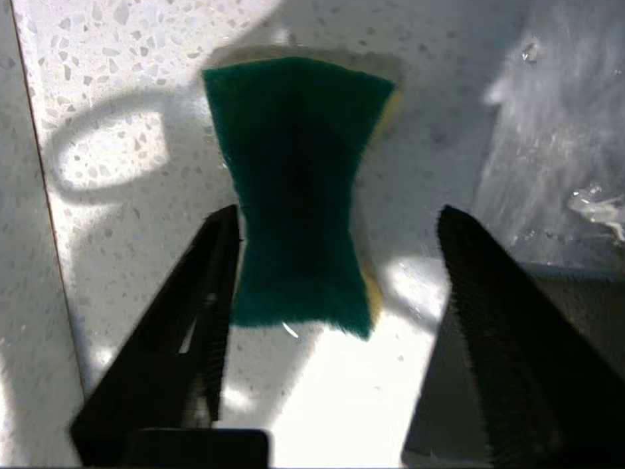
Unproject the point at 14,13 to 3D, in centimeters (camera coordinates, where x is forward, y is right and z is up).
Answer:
(13.3, -9.3, 6.9)

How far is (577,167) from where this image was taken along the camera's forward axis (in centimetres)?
34.8

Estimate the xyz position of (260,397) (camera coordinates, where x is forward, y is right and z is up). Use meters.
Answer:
(0.198, -0.024, -0.075)

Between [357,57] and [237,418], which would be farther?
[237,418]

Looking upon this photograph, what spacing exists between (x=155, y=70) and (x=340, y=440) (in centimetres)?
17.9

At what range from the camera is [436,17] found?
12.9cm

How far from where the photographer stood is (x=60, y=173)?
156mm

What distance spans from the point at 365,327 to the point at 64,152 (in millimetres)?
125

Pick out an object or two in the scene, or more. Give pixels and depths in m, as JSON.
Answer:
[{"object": "green-and-yellow sponge", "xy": [296, 188], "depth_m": 0.140}]

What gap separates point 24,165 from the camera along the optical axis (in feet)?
0.48

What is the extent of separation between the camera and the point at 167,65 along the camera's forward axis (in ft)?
0.46

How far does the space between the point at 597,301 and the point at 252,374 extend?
13.88 inches

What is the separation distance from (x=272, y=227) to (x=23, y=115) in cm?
9.1

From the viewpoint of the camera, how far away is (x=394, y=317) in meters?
0.17

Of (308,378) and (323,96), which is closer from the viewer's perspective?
(323,96)

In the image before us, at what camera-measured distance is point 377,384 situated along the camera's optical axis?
19.1 centimetres

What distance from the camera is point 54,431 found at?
180mm
